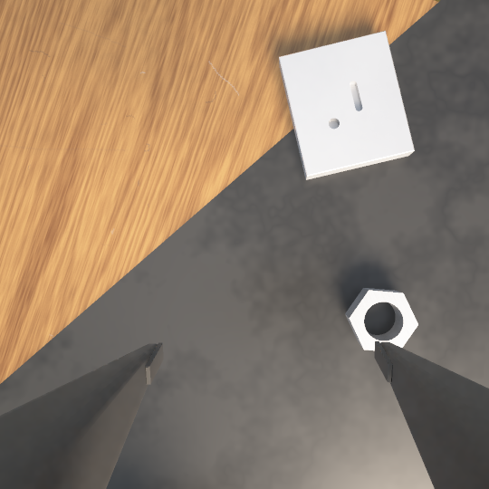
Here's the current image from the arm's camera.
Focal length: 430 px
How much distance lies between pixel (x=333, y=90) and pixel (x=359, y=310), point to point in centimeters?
12.2 centimetres
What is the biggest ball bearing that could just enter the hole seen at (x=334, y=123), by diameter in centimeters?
0.6 centimetres
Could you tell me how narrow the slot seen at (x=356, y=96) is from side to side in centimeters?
0.4 centimetres
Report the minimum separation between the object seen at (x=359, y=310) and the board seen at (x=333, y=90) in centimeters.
6.8 centimetres
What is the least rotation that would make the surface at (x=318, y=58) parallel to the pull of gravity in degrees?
90 degrees
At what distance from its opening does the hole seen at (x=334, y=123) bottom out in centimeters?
0.6 centimetres
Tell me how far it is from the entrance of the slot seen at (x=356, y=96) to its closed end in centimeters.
0.5 centimetres
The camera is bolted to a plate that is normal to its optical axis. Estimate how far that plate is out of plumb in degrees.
84 degrees
